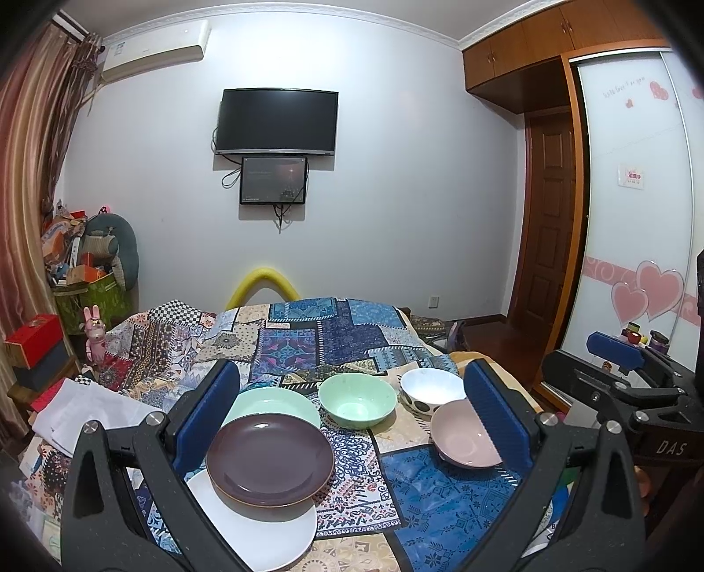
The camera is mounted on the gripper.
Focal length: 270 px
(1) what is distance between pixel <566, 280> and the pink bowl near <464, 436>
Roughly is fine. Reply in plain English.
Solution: In the real scene, pixel <566, 280> and the pink bowl near <464, 436> are separated by 117 centimetres, point to point.
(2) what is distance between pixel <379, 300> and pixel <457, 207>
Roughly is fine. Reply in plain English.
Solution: In the real scene, pixel <379, 300> and pixel <457, 207> are separated by 94 centimetres, point to point.
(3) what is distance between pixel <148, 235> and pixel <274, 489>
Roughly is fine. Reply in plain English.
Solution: In the real scene, pixel <148, 235> and pixel <274, 489> are separated by 172 centimetres, point to point.
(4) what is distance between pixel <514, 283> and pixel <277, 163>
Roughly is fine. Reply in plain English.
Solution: In the real scene, pixel <514, 283> and pixel <277, 163> are separated by 217 centimetres, point to point.
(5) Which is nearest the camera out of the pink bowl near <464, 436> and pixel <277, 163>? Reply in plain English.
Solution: When the pink bowl near <464, 436> and pixel <277, 163> are compared by distance to the camera, the closer is the pink bowl near <464, 436>.
